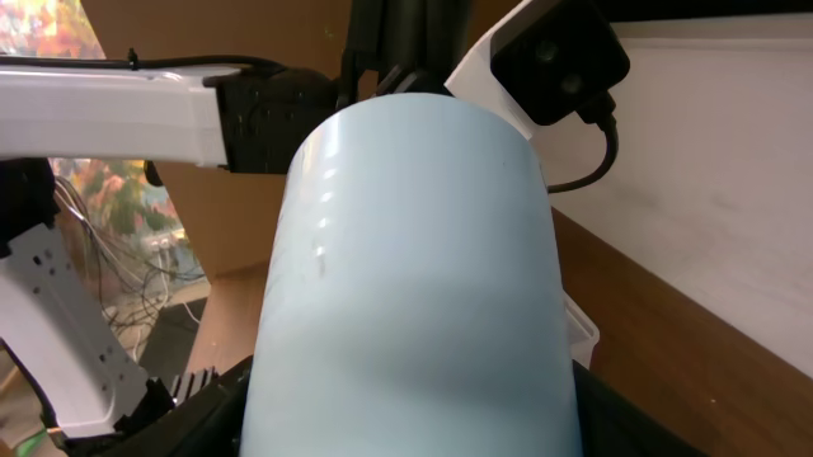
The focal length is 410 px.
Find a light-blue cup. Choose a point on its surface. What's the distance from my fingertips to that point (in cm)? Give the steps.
Where the fingertips would meet: pixel (402, 378), depth ≈ 9.5 cm
Light-blue cup: pixel (407, 292), depth ≈ 6.9 cm
Ahead = object depth - fingertip depth = 6.9 - 9.5 = -2.6 cm
Right of the fingertips ≈ 0.1 cm
Down from the fingertips ≈ -2.4 cm
Total distance = √(ahead² + right² + down²) = √((-2.6)² + 0.1² + (-2.4)²) = 3.5 cm
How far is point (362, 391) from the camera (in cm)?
6.4
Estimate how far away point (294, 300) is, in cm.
7.6
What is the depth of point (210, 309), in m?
0.84
